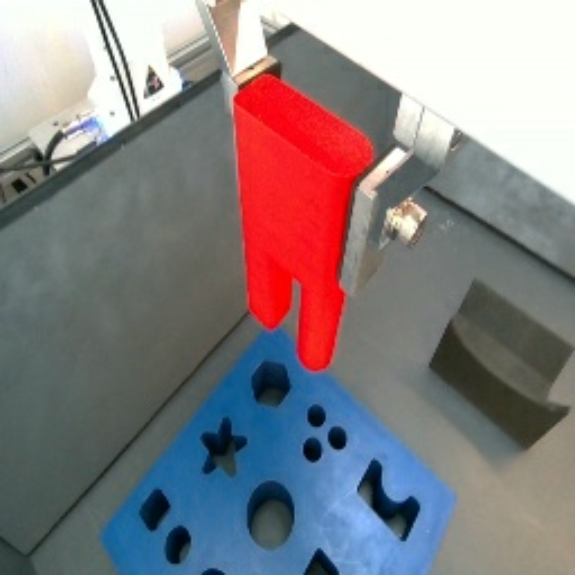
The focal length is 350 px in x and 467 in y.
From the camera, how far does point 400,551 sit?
29.7 cm

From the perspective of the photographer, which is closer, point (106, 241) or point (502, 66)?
point (502, 66)

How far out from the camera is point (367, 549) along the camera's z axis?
0.980 feet

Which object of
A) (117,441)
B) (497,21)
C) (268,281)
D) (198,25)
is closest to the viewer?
(497,21)

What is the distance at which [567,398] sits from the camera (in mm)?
411

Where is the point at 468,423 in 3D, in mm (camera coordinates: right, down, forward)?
(215, 115, 400)

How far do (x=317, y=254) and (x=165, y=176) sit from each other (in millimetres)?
329

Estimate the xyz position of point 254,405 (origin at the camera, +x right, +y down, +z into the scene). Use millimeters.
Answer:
(-27, 89, 363)

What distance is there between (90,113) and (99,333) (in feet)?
1.192

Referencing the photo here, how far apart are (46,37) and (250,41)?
0.804m

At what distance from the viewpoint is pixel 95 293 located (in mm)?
372

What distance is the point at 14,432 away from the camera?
33.4 cm

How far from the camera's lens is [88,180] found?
1.213 feet

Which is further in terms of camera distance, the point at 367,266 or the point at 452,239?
the point at 452,239

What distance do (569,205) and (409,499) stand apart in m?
0.404

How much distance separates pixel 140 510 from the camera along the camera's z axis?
0.318m

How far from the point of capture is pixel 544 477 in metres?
0.370

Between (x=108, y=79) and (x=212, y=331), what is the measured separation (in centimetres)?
33.5

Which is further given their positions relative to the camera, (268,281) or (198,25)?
(198,25)

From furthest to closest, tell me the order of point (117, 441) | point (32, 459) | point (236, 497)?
point (117, 441) → point (32, 459) → point (236, 497)

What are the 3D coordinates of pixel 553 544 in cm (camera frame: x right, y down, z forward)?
(26.6, 18.6, 34.1)

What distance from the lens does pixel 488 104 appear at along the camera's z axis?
0.065 meters

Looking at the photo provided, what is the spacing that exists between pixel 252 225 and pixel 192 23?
36.16 inches
